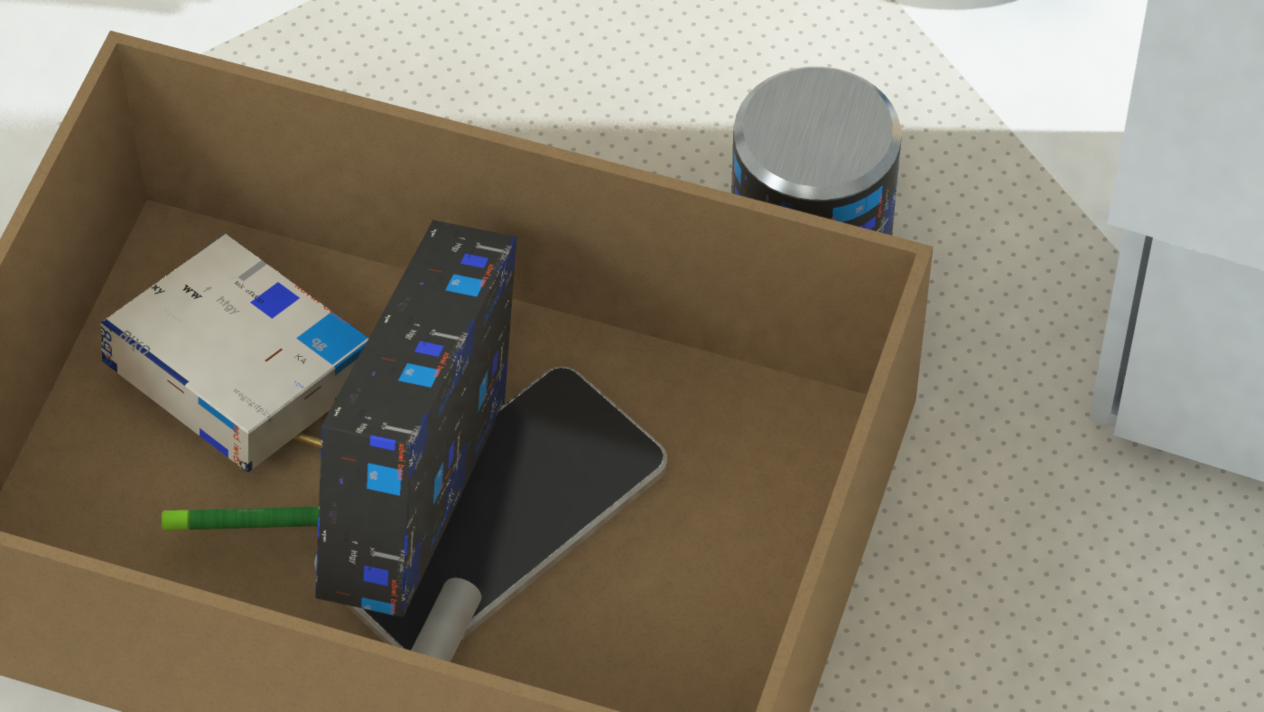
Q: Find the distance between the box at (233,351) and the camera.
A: 1.61 m
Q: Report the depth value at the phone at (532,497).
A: 1.60 m
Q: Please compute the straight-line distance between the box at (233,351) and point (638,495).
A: 0.19 m
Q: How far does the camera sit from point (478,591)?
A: 1.55 m
